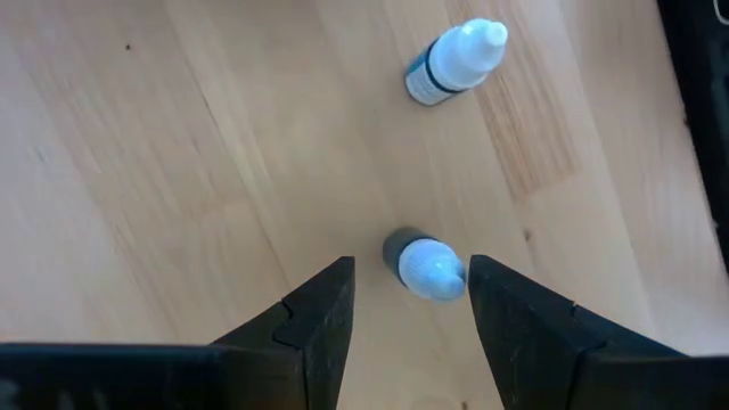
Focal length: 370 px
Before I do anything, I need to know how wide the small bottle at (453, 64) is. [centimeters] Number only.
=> 1.9
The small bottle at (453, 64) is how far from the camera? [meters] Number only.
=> 0.108
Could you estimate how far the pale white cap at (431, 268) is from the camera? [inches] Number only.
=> 4.6
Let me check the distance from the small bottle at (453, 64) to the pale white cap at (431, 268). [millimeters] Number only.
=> 62
